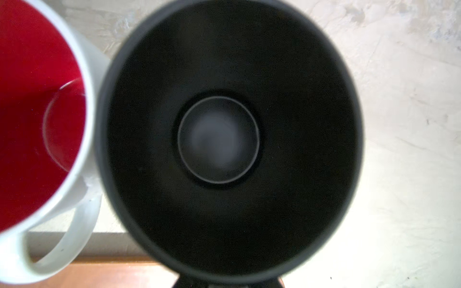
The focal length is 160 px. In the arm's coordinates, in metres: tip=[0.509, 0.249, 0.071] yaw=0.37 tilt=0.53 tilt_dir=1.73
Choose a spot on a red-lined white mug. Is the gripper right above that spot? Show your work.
Red-lined white mug: pixel (61, 126)
Spot straight below the gripper: (219, 206)
Gap right in the image ≈ -0.115 m
Gap up in the image ≈ 0.062 m
Image right, in the arm's axes = (cos(yaw), sin(yaw)) = (cos(0.37), sin(0.37)) = (0.932, 0.362)
Image up, in the arm's axes = (-sin(yaw), cos(yaw)) = (-0.362, 0.932)
Move = gap right × image right + gap up × image up = -0.115 × (0.932, 0.362) + 0.062 × (-0.362, 0.932) = (-0.130, 0.016) m
Goal = tip + move = (0.509, 0.249) + (-0.130, 0.016) = (0.379, 0.265) m
Length of the move = √((-0.130)² + 0.016²) = 0.131 m
Lined up (within 0.02 m)? 0.131 ≥ 0.02, so no
